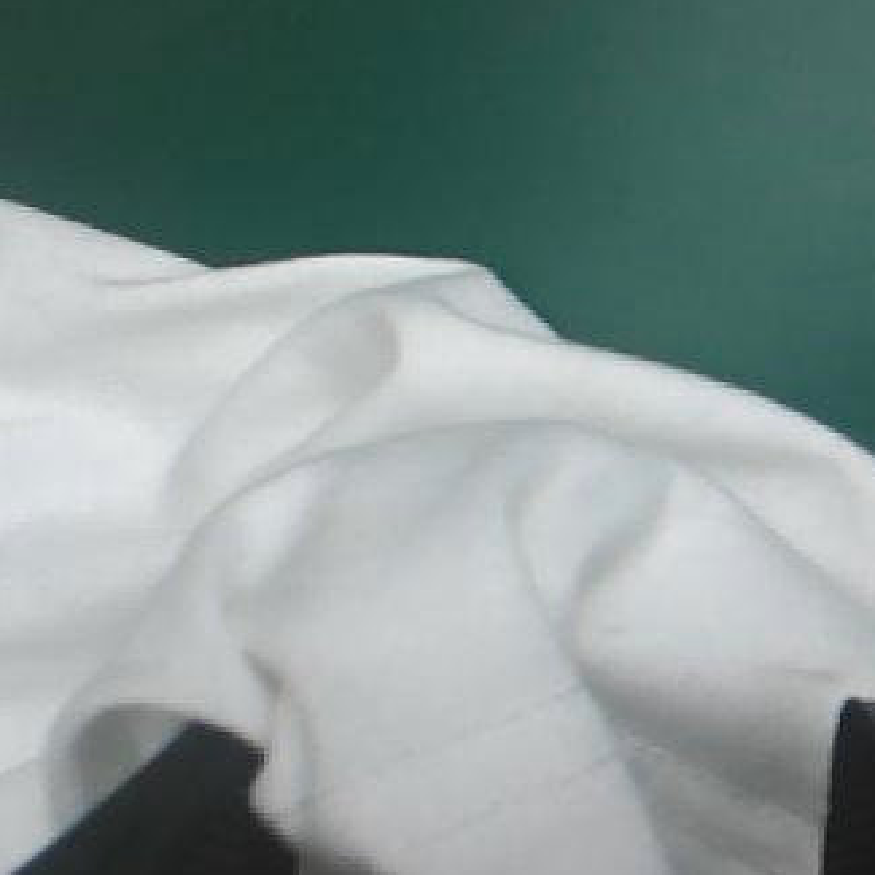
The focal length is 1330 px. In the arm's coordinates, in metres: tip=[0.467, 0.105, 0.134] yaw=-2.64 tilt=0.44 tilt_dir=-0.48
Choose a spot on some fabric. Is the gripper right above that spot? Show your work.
Fabric: at (49, 488)
Where the gripper would land: (610, 740)
Offset right in the picture ~ -0.079 m
Offset up in the picture ~ 0.025 m
Picture right, in the arm's axes = (cos(yaw), sin(yaw)) = (cos(-2.64), sin(-2.64)) = (-0.877, -0.481)
Picture up, in the arm's axes = (-sin(yaw), cos(yaw)) = (0.481, -0.877)
Move = offset right * picture right + offset up * picture up = -0.079 * (-0.877, -0.481) + 0.025 * (0.481, -0.877) = (0.081, 0.016) m
Target = tip + move = (0.467, 0.105) + (0.081, 0.016) = (0.548, 0.121) m
Distance to move = sqrt(0.081**2 + 0.016**2) = 0.083 m
Lined up (within 0.02 m)? 0.083 >= 0.02, so no
